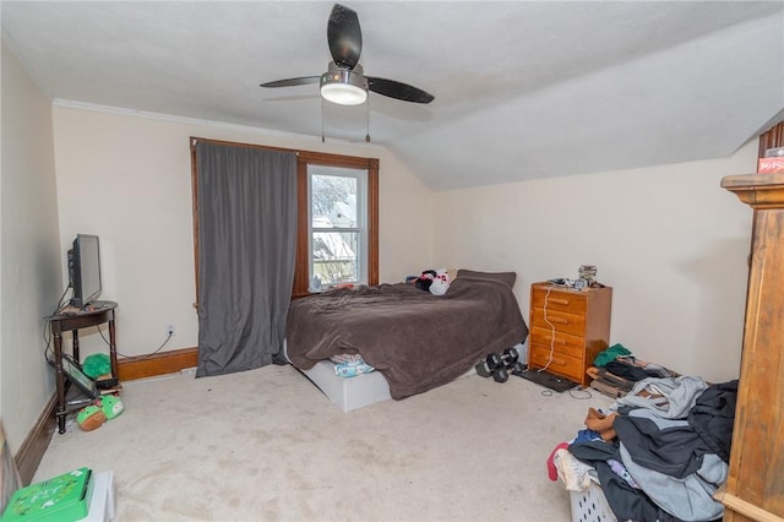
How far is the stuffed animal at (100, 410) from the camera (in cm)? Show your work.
Edge pixels: (77, 425), (121, 399)
True span: about 34.2 cm
Span in the image = sqrt((121 - 77)^2 + (425 - 399)^2) = 51 px
Focal length: about 400 px
Distance = focal length * true span / span in the image = 400 * 34.2 / 51 = 268.2 cm
